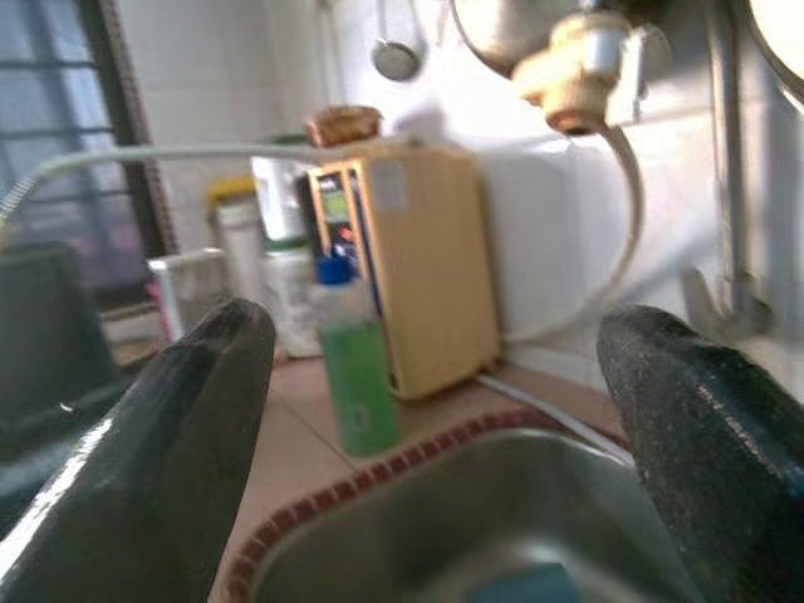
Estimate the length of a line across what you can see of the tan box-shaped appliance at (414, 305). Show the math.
Actual size ≈ 27.2 cm
Edge pixels: (389, 147), (429, 392)
Apparent size = √((429 - 389)² + (392 - 147)²) = 248 px
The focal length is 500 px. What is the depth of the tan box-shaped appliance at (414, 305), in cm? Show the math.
Distance = focal length · actual size / apparent size = 500 · 27.2 / 248 = 54.8 cm
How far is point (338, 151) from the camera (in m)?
0.583
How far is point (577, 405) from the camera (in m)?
0.530
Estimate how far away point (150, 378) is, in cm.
6.7
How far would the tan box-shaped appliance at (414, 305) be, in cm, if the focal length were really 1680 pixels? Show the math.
Distance = focal length · actual size / apparent size = 1680 · 27.2 / 248 = 184.3 cm
